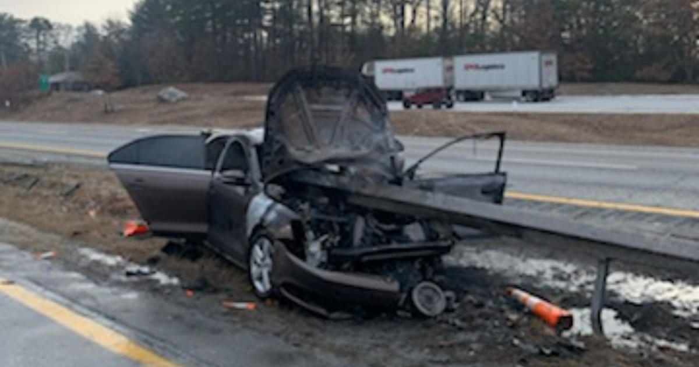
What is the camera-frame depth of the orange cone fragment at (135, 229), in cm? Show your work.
Opposite edges: (122, 233), (149, 229)
True size parallel to the image plane ≈ 32.8 cm
Size in the image = √((149 - 122)² + (233 - 229)²) = 27 px
Focal length ≈ 800 px
Depth = focal length × true size / size in the image = 800 × 32.8 / 27 = 971.9 cm
